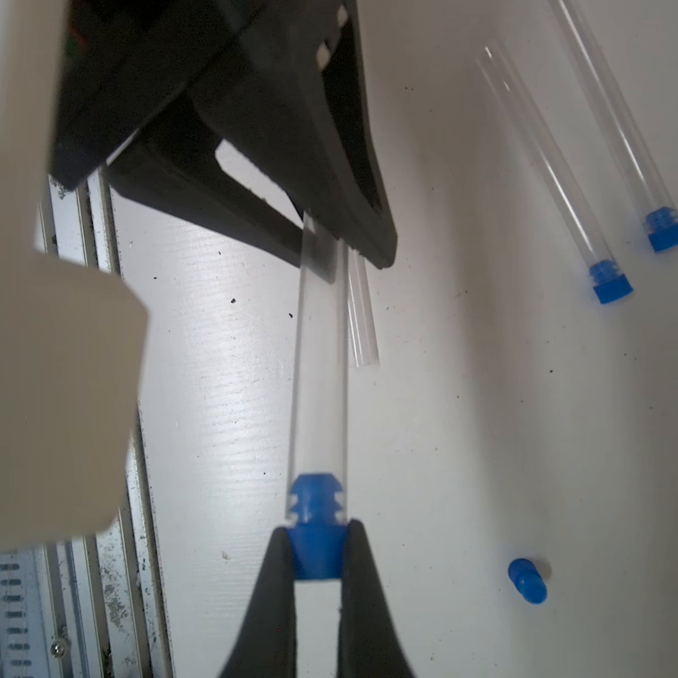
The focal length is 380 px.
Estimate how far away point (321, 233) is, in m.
0.11
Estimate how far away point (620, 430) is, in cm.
22.4
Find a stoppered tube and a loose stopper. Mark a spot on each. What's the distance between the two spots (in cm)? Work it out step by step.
Stoppered tube: pixel (548, 170), depth ≈ 22.5 cm
Loose stopper: pixel (527, 581), depth ≈ 21.1 cm
Offset in the image plane ≈ 21.9 cm
Depth offset = 22.5 - 21.1 = 1.4 cm
Distance = √(offset in the image plane² + depth offset²) = √(21.9² + 1.4²) = 21.9 cm
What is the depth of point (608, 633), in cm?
22.7
